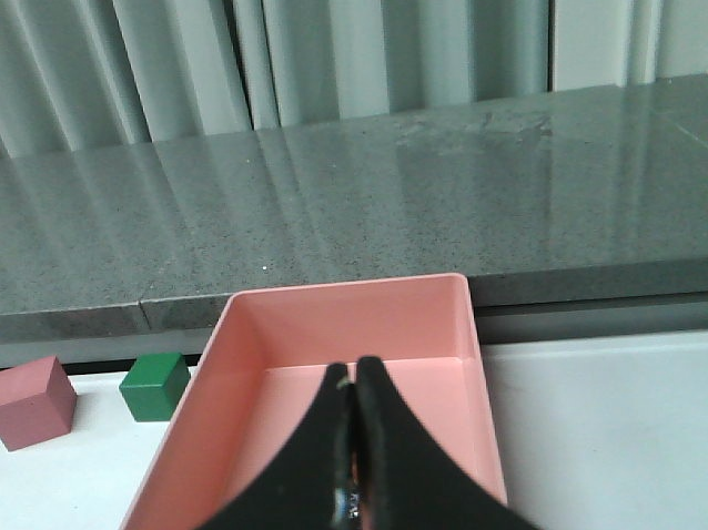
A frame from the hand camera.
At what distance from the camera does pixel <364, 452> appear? Approx. 89 millimetres.
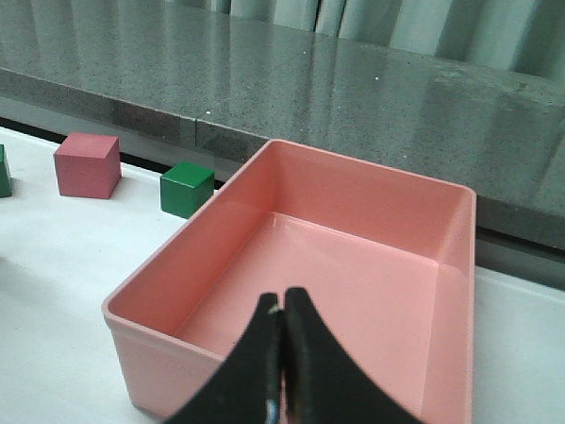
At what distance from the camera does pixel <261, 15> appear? Approx. 1173 millimetres.
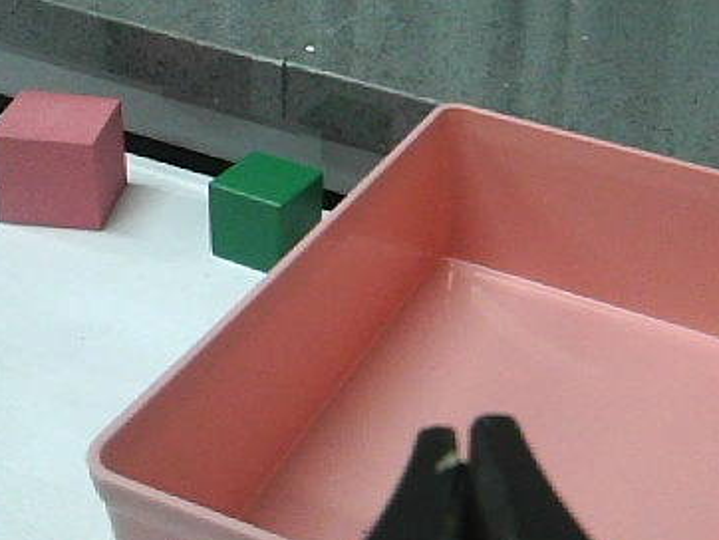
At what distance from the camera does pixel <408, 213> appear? Approx. 521 millimetres.
